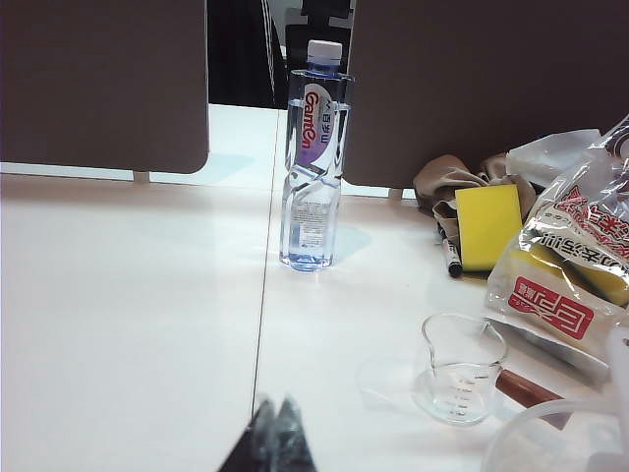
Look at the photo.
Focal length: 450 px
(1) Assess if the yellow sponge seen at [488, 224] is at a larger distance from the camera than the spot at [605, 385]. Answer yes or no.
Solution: Yes
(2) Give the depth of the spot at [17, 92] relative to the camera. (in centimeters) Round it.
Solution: About 61 centimeters from the camera.
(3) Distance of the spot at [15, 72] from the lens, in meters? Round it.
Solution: Around 0.60 meters.
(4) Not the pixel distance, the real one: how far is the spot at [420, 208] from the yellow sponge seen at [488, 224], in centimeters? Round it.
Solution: ~19 centimeters
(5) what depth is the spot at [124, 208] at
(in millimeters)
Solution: It's 598 millimeters away.
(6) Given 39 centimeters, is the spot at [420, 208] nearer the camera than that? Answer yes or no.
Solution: No
